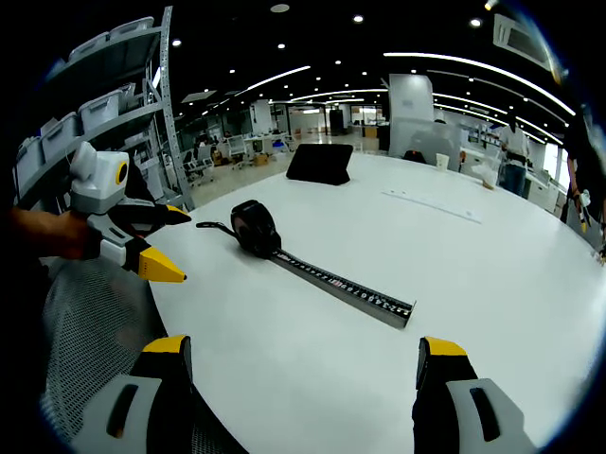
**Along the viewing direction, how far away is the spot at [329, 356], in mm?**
179 mm from the camera.

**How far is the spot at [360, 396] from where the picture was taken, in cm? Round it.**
Close to 14 cm.

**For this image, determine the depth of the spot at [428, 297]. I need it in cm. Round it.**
It's about 22 cm away.

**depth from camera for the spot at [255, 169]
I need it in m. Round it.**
3.70 m, roughly.

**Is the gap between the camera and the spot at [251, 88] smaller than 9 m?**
Yes

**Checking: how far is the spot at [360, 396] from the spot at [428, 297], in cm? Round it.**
approx 16 cm

